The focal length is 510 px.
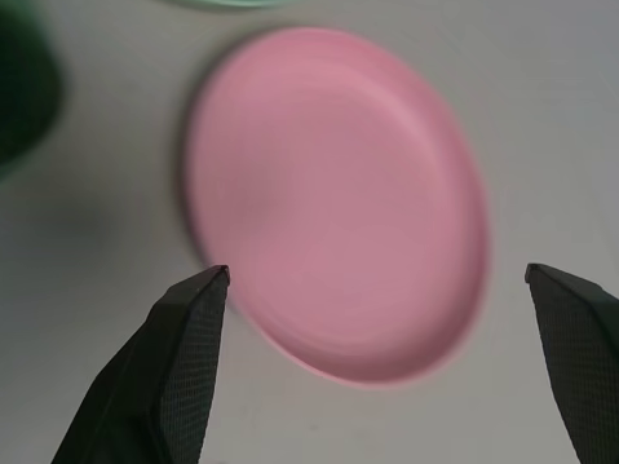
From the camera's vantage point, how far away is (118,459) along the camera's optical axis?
77mm

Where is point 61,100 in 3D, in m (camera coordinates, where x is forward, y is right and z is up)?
(0.217, -0.102, 0.054)

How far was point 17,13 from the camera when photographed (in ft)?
0.708

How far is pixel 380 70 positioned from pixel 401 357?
6.40 inches

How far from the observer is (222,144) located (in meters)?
0.243

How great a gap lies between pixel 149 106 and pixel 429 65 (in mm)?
194

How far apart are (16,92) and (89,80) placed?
1.14 inches

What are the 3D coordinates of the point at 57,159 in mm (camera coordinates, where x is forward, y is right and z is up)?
(211, -102, 29)

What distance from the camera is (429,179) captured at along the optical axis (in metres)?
0.310

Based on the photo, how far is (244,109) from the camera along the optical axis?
0.822 feet

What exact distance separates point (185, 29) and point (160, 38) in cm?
1.4

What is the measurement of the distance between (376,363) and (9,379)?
0.157 metres

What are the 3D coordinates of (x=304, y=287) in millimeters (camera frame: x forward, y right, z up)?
(247, -2, -27)

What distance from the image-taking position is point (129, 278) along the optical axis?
0.706 feet

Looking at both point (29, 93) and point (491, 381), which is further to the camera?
point (491, 381)

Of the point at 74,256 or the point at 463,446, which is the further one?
the point at 463,446

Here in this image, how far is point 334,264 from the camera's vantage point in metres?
0.260

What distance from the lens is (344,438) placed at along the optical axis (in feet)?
0.808

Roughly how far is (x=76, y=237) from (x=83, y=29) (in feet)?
0.304

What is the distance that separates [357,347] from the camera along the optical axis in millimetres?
253
